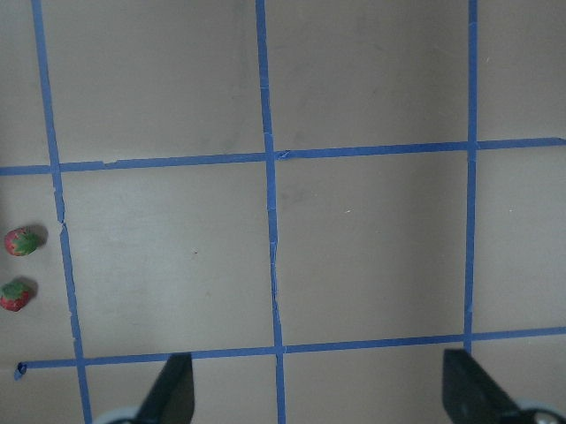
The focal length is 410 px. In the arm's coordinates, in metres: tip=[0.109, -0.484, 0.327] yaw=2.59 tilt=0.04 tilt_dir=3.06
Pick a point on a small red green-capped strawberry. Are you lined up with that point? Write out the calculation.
Small red green-capped strawberry: at (20, 242)
Spot straight below the gripper: (286, 238)
Gap right in the image ~ -0.294 m
Gap up in the image ~ 0.008 m
Image right, in the arm's axes = (cos(yaw), sin(yaw)) = (cos(2.59), sin(2.59)) = (-0.852, 0.524)
Image up, in the arm's axes = (-sin(yaw), cos(yaw)) = (-0.524, -0.852)
Move = gap right * image right + gap up * image up = -0.294 * (-0.852, 0.524) + 0.008 * (-0.524, -0.852) = (0.246, -0.161) m
Target = tip + move = (0.109, -0.484) + (0.246, -0.161) = (0.355, -0.645) m
Length of the move = sqrt(0.246**2 + (-0.161)**2) = 0.294 m
Lined up (within 0.02 m)? 0.294 >= 0.02, so no
